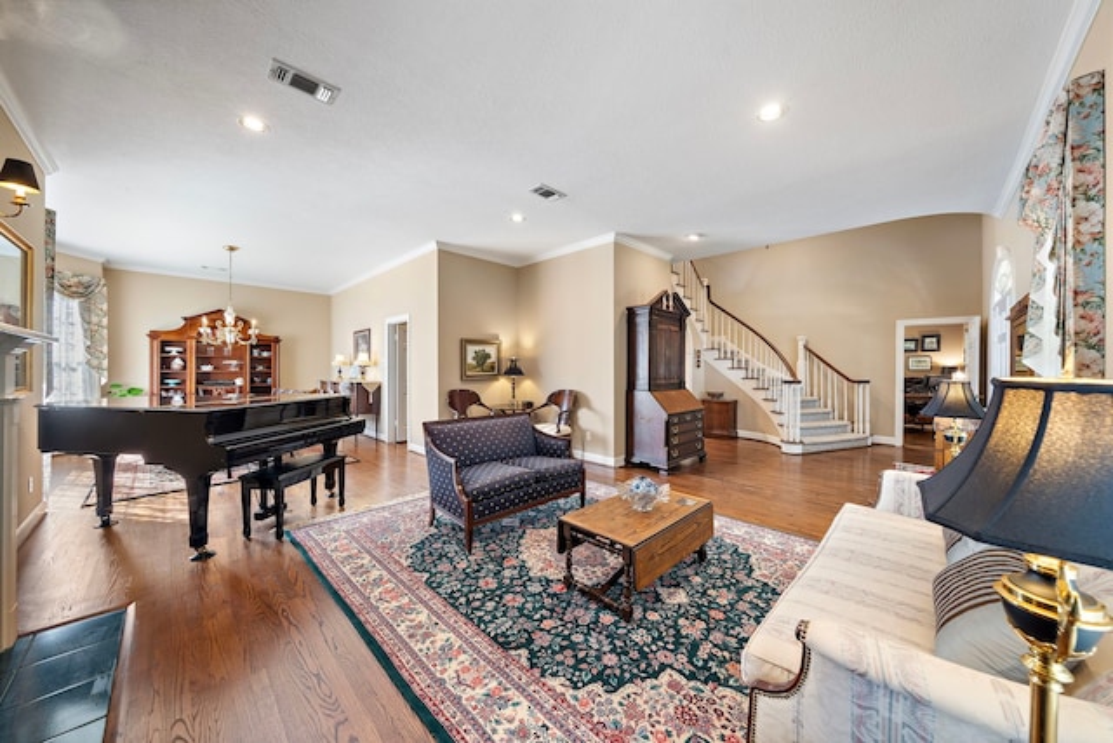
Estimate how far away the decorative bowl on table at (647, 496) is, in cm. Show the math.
Edges: (619, 492), (670, 492)
Real size ~ 31.0 cm
Size in pixels = 670 - 619 = 51 px
Focal length ~ 410 px
Distance = focal length * real size / size in pixels = 410 * 31.0 / 51 = 249.2 cm
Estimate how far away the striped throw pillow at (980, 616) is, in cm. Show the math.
Edges: (988, 549), (989, 674)
Real size ~ 33.5 cm
Size in pixels = sqrt((989 - 988)**2 + (674 - 549)**2) = 125 px
Distance = focal length * real size / size in pixels = 410 * 33.5 / 125 = 109.9 cm
